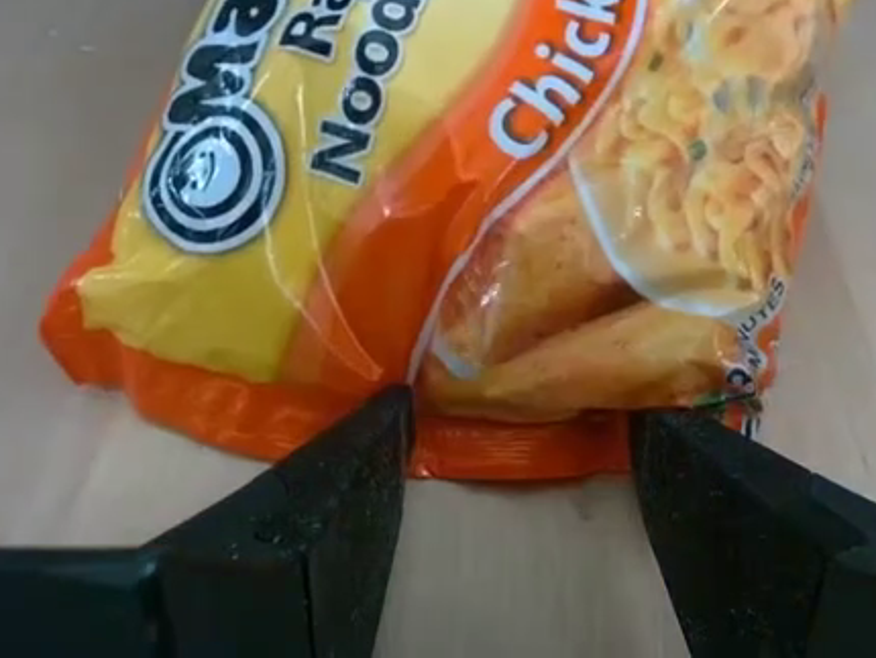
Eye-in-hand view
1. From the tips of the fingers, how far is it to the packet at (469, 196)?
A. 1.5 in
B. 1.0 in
A.
